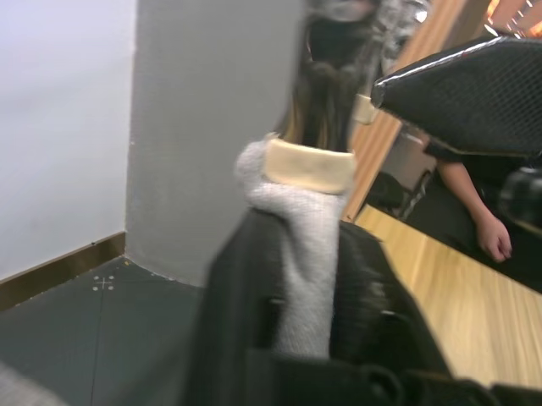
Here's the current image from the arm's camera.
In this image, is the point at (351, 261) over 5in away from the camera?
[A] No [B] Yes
[A] No
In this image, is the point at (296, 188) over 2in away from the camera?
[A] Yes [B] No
[A] Yes
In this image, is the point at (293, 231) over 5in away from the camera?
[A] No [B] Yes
[A] No
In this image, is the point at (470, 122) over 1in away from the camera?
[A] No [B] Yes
[B] Yes
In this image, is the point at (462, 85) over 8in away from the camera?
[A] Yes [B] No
[B] No
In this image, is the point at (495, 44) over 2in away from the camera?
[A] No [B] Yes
[B] Yes
